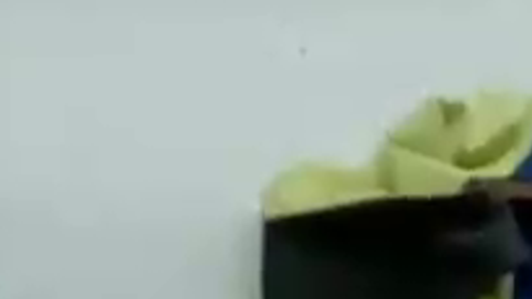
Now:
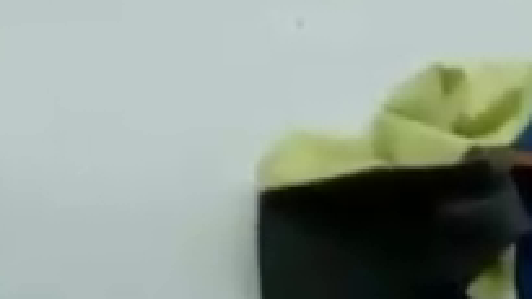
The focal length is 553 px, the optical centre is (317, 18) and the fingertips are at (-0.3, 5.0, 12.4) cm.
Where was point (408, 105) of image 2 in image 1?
[411, 137]
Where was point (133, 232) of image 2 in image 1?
[138, 254]
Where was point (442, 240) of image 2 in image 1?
[441, 268]
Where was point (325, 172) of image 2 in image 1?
[330, 201]
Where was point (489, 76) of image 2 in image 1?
[489, 109]
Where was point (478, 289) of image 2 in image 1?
out of view
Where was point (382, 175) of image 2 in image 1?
[385, 204]
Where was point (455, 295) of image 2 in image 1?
out of view
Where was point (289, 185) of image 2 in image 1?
[294, 214]
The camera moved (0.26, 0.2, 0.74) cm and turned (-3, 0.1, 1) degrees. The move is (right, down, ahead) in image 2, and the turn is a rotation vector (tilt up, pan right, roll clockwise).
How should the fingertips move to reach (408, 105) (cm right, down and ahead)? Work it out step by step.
In image 1: (411, 137)
Lens distortion: small
Corrected for the turn = (411, 137) rotated by (3, -0.1, -1) degrees = (411, 105)
Disparity in x = 411 - 408 = 3 px, too small to triangulate
Depth ≈ 29.5 cm
Right of the camera = (x - centre x) × depth / focal length = (408 - 317) × 29.5 / 553 = 4.9 cm
Down from the camera = (y - centre y) × depth / focal length = (105 - 18) × 29.5 / 553 = 4.6 cm
From the fingertips = (right, down, depth) - fingertips = (4.9, 4.6, 29.5) - (-0.3, 5.0, 12.4) = (5.2, -0.4, 17.1) cm
Between the fingers? no
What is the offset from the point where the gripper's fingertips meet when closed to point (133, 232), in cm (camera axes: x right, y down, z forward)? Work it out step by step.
In image 1: (138, 254)
Lens distortion: too large to triangulate
Depth ≈ 26.9 cm
Right of the camera ≈ -9.9 cm
Down from the camera ≈ 11.5 cm
From the fingertips = (right, down, depth) - fingertips = (-9.9, 11.5, 26.9) - (-0.3, 5.0, 12.4) = (-9.6, 6.5, 14.5) cm
Between the fingers? no
